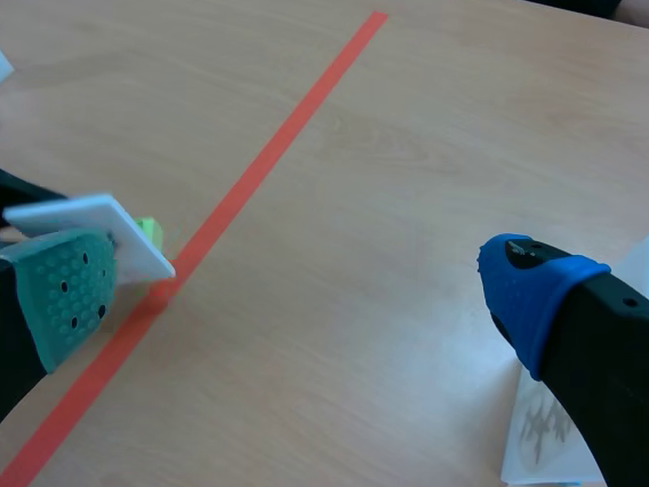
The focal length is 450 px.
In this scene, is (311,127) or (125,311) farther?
(311,127)

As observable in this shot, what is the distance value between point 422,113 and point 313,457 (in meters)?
0.327

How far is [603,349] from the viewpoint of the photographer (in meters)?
0.073

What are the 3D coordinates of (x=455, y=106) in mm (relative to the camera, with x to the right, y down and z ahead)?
(133, -139, 448)

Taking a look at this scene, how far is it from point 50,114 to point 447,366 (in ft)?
1.482

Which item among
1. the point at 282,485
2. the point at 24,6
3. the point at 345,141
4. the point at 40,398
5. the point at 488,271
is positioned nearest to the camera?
the point at 488,271

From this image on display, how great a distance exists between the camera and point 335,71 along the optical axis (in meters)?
0.482

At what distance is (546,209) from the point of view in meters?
0.378

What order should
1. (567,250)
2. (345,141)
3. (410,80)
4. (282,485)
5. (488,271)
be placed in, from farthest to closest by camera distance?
1. (410,80)
2. (345,141)
3. (567,250)
4. (282,485)
5. (488,271)

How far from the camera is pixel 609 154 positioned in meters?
0.407

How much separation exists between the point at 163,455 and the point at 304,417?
9.2cm

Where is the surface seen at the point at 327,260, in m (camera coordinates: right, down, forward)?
(0.003, 0.013, 0.360)

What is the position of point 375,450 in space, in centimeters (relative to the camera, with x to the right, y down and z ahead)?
(3.3, 13.4, 28.7)

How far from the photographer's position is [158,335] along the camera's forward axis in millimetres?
332

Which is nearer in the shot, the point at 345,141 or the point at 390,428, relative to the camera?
the point at 390,428

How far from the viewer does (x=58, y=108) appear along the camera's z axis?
466mm

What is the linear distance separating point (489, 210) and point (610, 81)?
0.763ft

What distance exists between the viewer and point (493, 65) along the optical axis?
479 millimetres

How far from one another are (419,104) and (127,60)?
1.080 ft

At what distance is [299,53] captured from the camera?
500 mm

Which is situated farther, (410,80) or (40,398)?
(410,80)

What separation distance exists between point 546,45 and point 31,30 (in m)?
0.609

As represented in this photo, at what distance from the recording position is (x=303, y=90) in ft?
1.530
